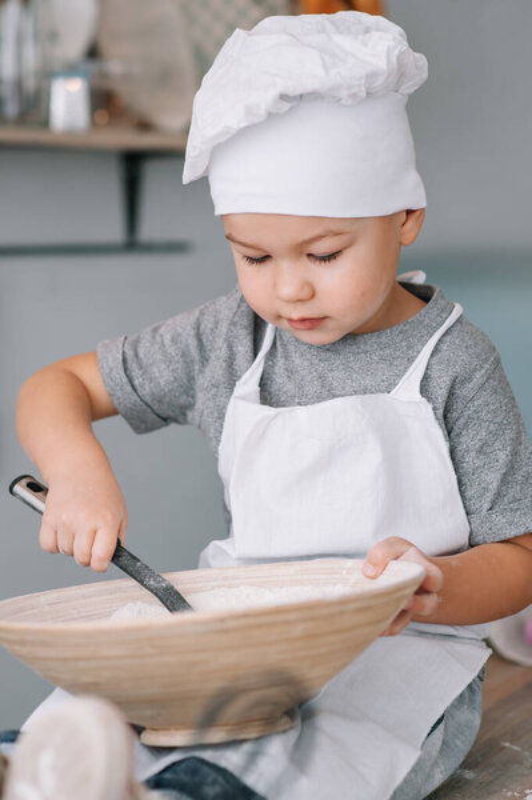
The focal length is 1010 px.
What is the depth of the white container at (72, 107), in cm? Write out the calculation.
Edges: (69, 75), (69, 132)
Physical span: about 8.8 cm
Apparent span = 132 - 75 = 57 px
Depth = focal length * physical span / apparent span = 1010 * 8.8 / 57 = 155.9 cm
